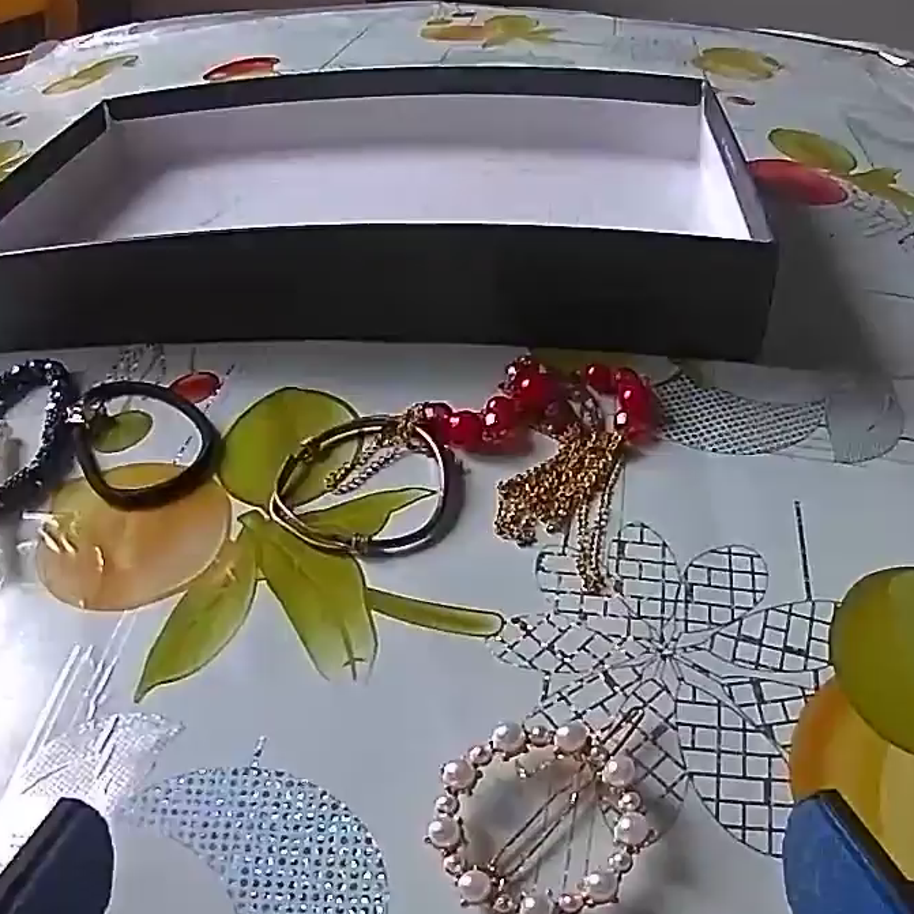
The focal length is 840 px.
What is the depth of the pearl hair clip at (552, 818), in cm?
15.5
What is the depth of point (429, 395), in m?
0.238
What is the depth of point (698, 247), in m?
0.212
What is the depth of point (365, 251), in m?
0.229
